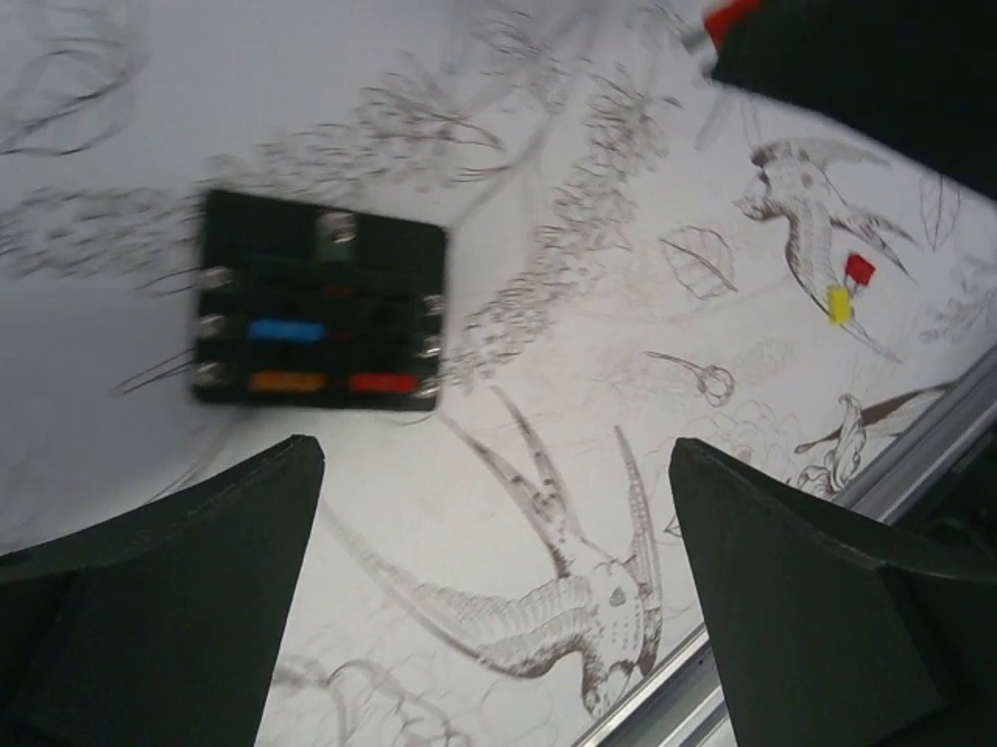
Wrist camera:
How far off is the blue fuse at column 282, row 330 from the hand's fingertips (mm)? 79 millimetres
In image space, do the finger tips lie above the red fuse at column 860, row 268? no
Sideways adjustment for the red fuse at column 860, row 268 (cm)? right by 20.6 centimetres
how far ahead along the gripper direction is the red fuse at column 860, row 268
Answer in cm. 17.7 centimetres
